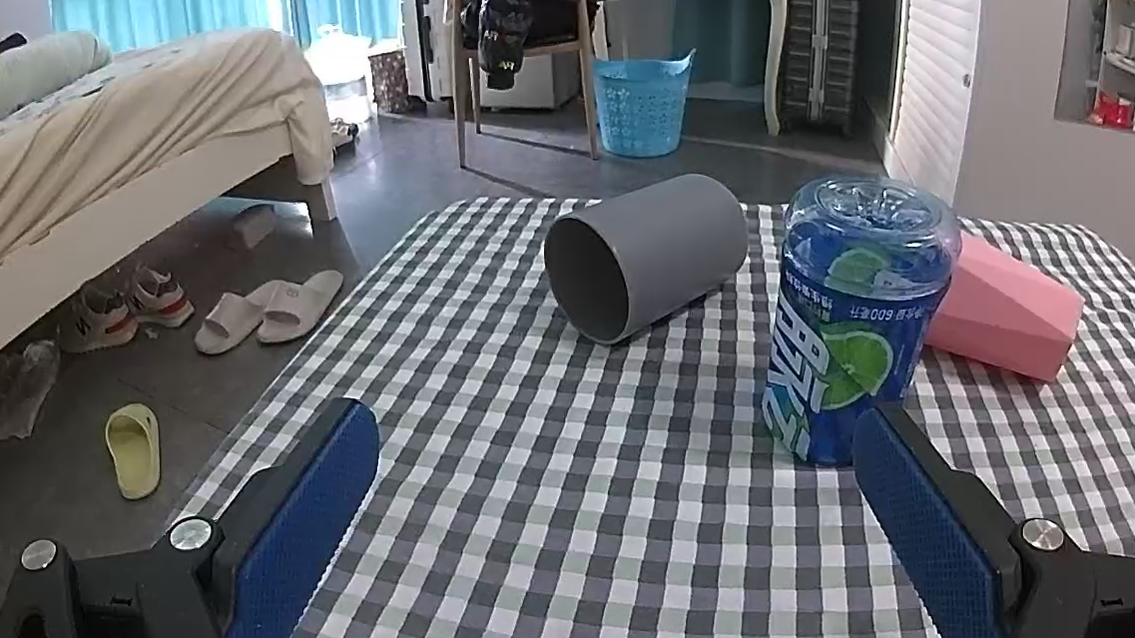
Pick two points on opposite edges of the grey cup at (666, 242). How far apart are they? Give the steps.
Physical size ≈ 11.7 cm
Endpoints: (555, 298), (740, 206)
Size in the image = √((740 − 555)² + (298 − 206)²) = 207 px
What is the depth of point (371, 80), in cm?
274.7
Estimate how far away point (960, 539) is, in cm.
6.7
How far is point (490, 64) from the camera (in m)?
1.71
